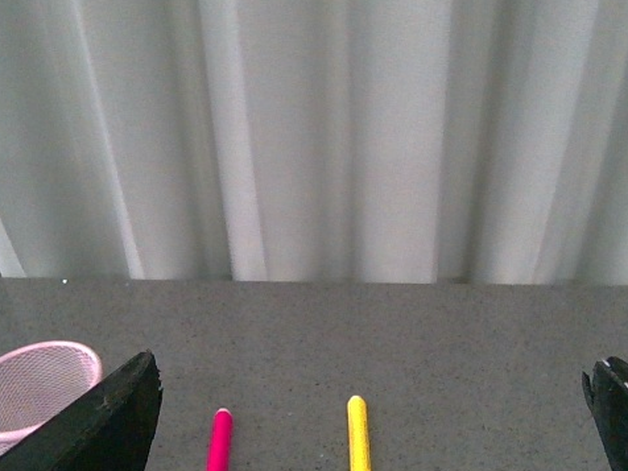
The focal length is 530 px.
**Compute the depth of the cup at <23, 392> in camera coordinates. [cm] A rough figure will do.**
I'd say 36 centimeters.

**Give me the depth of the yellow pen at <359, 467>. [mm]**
393 millimeters, roughly.

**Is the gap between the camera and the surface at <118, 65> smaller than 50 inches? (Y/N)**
Y.

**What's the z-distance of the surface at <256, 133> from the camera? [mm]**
Roughly 549 millimeters.

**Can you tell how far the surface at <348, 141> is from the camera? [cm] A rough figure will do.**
About 59 centimeters from the camera.

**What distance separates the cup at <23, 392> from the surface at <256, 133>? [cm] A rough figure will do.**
Estimated: 32 centimeters.

